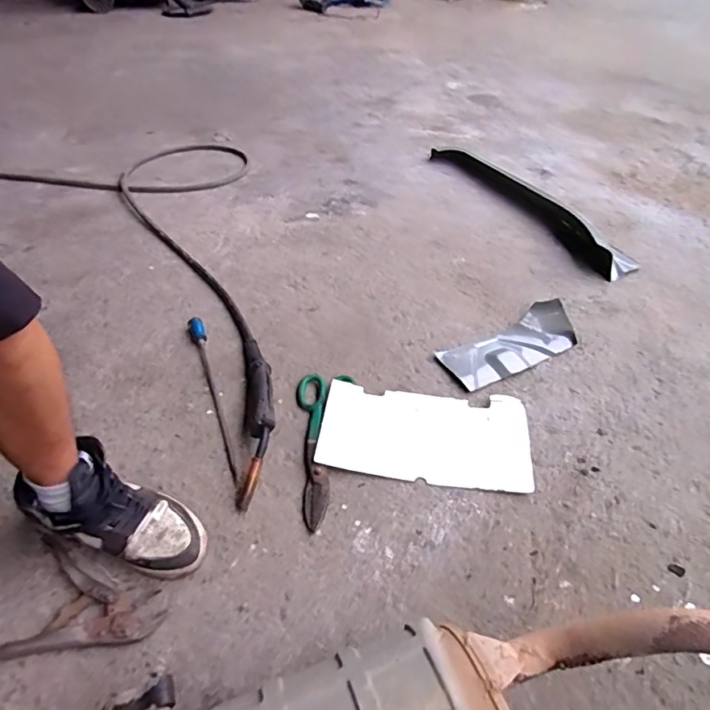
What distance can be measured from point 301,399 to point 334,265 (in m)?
0.435

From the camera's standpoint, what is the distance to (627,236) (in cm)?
135.2

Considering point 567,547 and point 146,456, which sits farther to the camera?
point 146,456

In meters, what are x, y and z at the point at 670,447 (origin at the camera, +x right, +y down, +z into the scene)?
(0.531, 0.156, 0.823)

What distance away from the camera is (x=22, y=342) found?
0.433 metres

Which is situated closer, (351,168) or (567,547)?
(567,547)

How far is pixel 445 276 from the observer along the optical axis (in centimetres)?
119.3

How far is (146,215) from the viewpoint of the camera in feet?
4.419

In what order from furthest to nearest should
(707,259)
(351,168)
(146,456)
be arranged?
1. (351,168)
2. (707,259)
3. (146,456)

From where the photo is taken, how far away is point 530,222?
1376mm

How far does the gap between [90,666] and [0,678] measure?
0.100m

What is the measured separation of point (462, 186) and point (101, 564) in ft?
4.534

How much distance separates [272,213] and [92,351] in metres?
0.644

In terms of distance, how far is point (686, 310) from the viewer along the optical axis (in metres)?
1.114

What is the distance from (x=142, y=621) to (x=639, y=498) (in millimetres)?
728

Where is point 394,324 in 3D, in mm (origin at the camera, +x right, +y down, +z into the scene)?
(84, -64, 1040)

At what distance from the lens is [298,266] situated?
1181mm

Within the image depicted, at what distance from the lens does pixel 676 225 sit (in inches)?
55.81

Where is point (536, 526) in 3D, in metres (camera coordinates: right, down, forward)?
(0.266, 0.252, 0.718)

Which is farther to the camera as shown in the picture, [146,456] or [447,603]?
[146,456]

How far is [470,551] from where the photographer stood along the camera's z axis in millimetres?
695

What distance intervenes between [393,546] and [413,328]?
18.78 inches

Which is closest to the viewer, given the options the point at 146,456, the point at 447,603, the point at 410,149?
the point at 447,603
